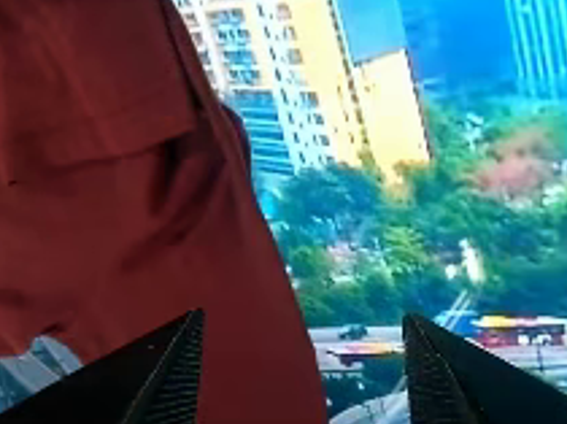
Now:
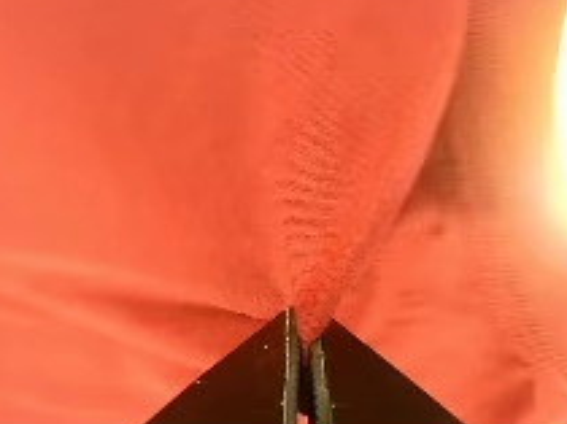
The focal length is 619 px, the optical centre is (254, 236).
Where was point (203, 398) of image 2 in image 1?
on the gripper
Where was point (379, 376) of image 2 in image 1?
on the gripper
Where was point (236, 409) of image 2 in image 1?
on the gripper
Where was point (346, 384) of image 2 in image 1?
on the gripper
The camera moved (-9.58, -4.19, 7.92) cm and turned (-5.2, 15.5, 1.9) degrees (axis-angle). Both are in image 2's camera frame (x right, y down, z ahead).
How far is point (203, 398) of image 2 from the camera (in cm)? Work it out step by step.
Match in image 1: it moves with the camera, so can't triangulate
Depth by eye ≈ 10.8 cm
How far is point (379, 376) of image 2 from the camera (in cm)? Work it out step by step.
Match in image 1: it moves with the camera, so can't triangulate
Depth by eye ≈ 11.9 cm
